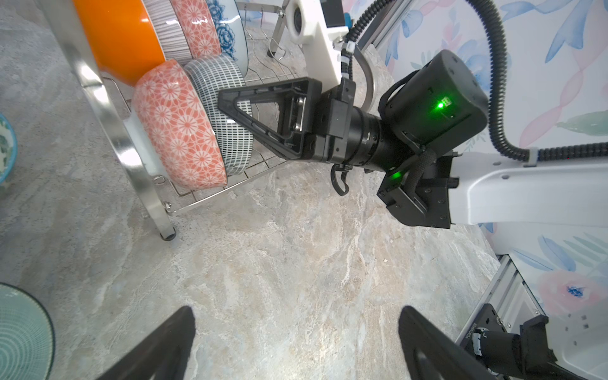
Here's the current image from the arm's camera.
Which one is closer to the lens, the surface at 469,287 or the surface at 333,334, in this image? the surface at 333,334
The surface at 377,283 and the black-and-white bowl at 223,75: which of them is farther from the lens? the surface at 377,283
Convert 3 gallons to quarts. 3 gallons is 12 quarts.
Quick one: the surface at 503,348 or the surface at 160,107, which is farther out from the camera? the surface at 503,348
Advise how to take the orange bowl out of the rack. Grip it gently by the rim and lift it straight out so it doesn't knock the bowls beside it.
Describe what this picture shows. A black robot gripper with green lights reaches toward colorful patterned bowls in a metal dish rack on a marbled surface, with another robot arm partly visible at the lower right.
quick q: the surface at 388,230 under 8.6 inches from the cam? Return a boolean. false
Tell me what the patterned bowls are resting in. A metal dish rack
